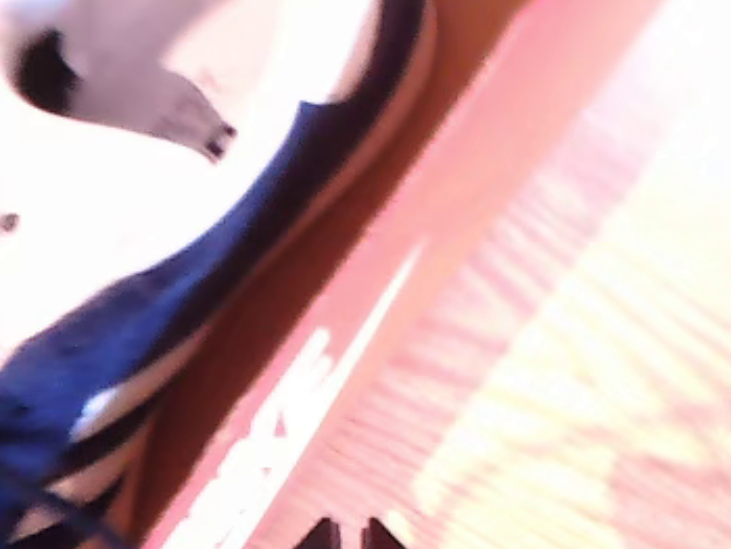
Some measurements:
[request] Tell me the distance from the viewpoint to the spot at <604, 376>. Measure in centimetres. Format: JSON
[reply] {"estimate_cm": 23.4}
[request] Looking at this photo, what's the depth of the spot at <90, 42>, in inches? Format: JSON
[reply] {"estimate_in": 8.1}
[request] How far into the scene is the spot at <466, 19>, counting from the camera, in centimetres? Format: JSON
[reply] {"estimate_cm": 25.2}
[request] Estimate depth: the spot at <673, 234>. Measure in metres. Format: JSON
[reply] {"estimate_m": 0.238}
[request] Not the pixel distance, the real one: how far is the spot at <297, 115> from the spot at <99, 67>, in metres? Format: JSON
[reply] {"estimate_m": 0.062}
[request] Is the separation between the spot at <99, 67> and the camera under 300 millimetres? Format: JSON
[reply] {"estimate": true}
